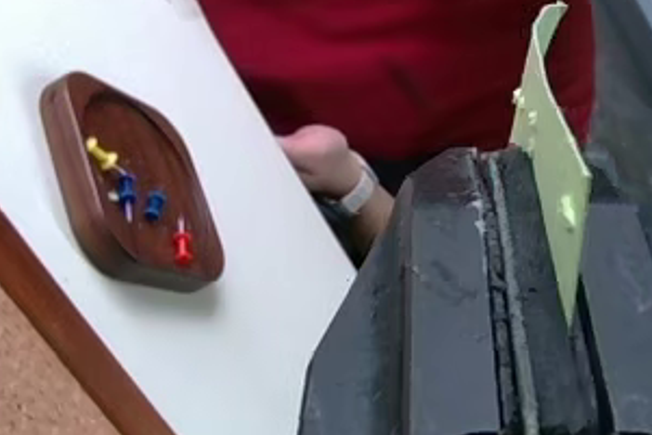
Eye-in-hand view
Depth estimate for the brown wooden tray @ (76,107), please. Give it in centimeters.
Depth: 34.4 centimeters.

